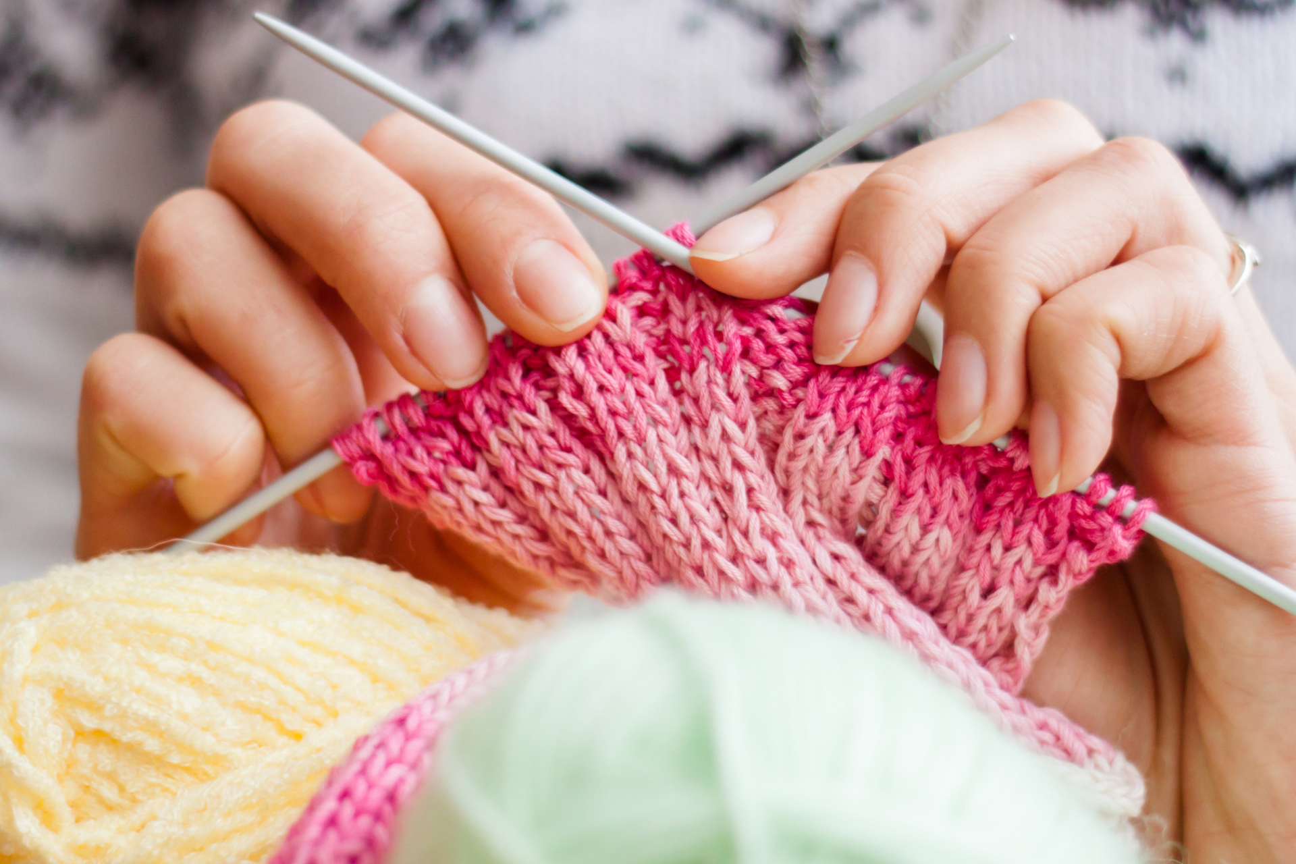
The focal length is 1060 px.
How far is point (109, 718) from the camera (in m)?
0.141
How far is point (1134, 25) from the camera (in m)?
0.226
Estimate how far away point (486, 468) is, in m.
0.159
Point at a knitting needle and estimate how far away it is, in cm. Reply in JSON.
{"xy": [567, 194], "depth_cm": 14.9}
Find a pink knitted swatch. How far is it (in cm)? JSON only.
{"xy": [756, 487], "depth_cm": 15.2}
